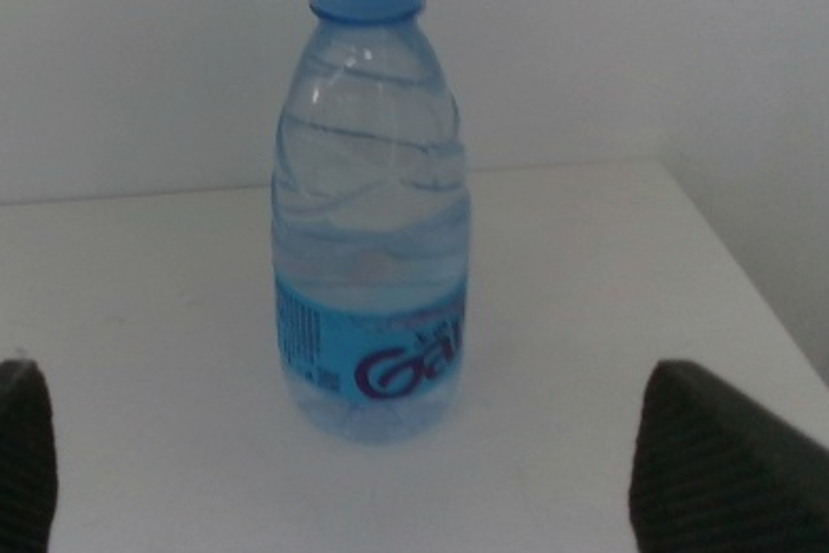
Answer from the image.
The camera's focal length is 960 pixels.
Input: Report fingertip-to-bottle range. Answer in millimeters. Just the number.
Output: 172
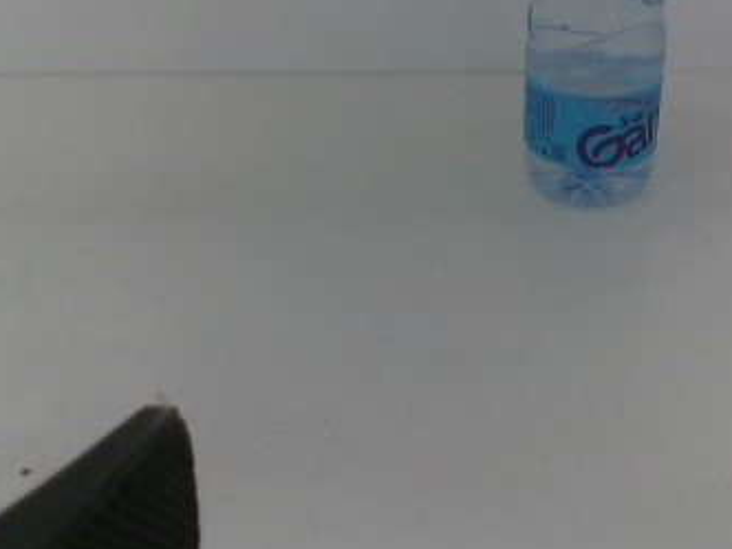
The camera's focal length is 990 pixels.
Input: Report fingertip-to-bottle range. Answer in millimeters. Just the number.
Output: 347
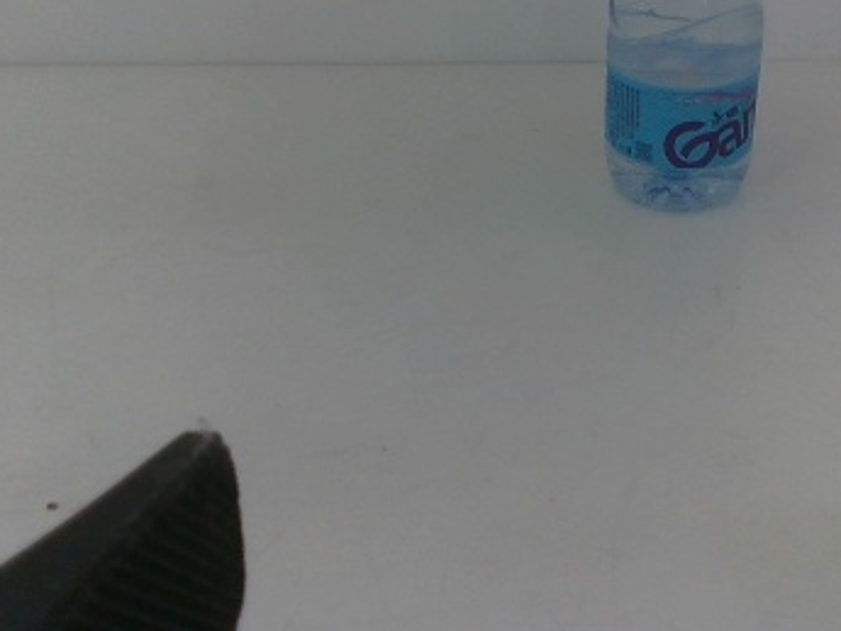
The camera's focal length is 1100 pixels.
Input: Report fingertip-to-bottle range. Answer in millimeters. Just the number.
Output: 345
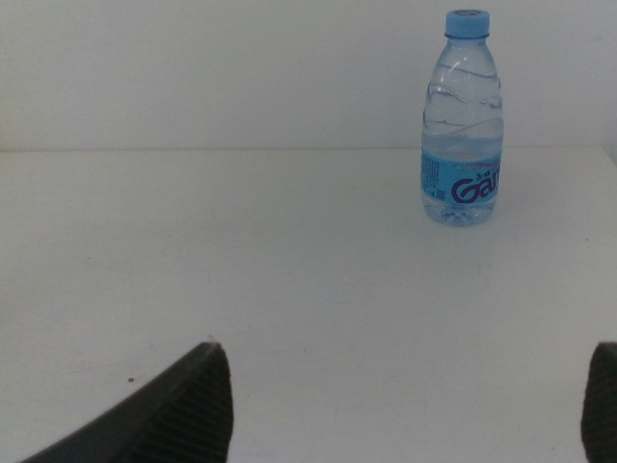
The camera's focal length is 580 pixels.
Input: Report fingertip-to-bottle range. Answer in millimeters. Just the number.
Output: 347
